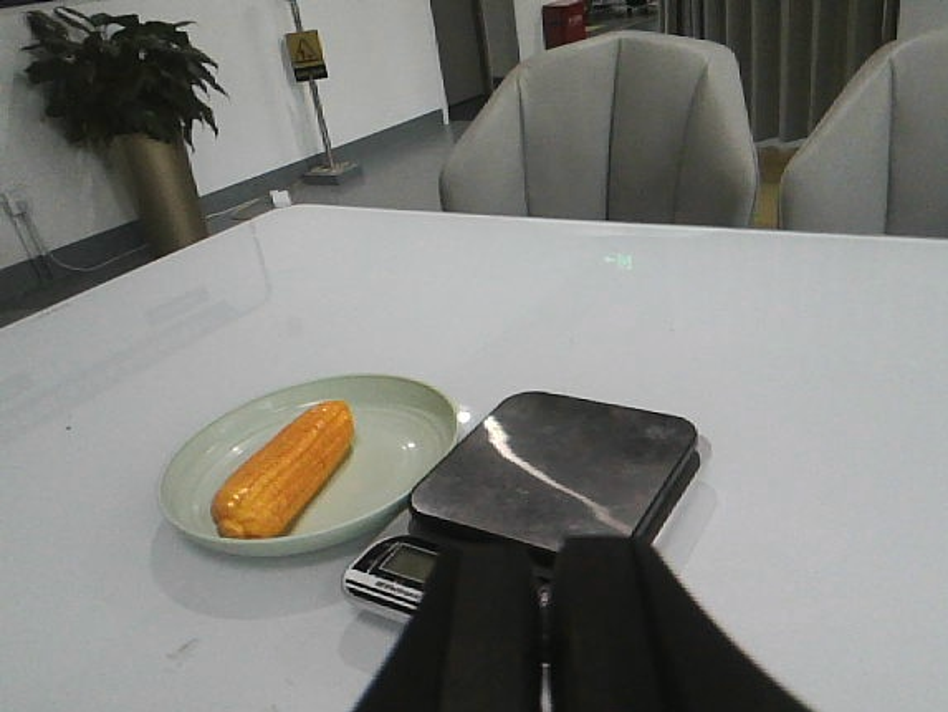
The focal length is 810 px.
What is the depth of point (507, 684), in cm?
8.0
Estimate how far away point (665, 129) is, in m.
1.19
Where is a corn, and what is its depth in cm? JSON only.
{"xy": [270, 489], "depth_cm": 48.8}
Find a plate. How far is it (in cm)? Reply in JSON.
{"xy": [406, 421], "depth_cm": 60.0}
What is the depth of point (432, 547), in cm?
44.6
